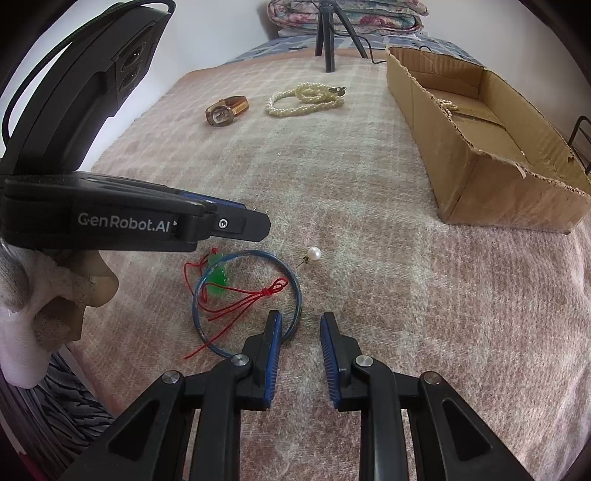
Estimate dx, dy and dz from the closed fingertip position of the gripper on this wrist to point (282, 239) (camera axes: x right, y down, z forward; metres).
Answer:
(-0.011, -0.048, 0.021)

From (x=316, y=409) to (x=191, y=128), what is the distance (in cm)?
35.2

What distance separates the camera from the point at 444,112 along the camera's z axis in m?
0.093

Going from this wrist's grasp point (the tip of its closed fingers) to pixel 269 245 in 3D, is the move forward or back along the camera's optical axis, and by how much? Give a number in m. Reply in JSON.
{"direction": "forward", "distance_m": 0.021}

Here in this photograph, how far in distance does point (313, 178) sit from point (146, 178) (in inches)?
8.43

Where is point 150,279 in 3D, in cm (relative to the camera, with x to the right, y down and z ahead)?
(-12.1, 1.8, 15.9)

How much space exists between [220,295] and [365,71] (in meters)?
0.400

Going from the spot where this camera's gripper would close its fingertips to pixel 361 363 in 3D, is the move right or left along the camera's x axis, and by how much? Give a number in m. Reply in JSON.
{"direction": "right", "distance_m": 0.022}

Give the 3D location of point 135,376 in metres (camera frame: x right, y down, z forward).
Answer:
(-0.122, 0.090, 0.121)

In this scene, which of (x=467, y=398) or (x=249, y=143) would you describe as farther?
(x=249, y=143)

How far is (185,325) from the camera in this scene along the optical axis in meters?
0.135

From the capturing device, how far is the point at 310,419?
9.8cm

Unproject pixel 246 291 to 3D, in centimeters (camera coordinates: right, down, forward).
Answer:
(-3.2, 2.1, 13.8)

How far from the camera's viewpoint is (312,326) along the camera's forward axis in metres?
0.122

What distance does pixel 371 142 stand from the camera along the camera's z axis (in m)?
0.178

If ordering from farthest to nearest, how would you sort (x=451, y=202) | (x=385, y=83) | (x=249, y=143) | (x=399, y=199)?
(x=385, y=83) > (x=249, y=143) > (x=399, y=199) > (x=451, y=202)

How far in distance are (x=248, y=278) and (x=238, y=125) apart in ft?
0.656

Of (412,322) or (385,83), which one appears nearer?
(412,322)

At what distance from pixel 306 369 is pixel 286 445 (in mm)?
47

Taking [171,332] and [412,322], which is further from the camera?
[171,332]

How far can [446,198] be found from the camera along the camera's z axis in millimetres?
120

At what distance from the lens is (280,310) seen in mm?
129

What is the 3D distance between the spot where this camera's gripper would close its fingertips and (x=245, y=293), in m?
0.037

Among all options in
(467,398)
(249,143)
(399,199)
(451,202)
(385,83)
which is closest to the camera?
(467,398)

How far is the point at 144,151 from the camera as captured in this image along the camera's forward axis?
0.899 ft

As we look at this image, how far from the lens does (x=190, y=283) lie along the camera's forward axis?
0.149m

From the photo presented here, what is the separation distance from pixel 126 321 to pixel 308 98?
1.022 feet
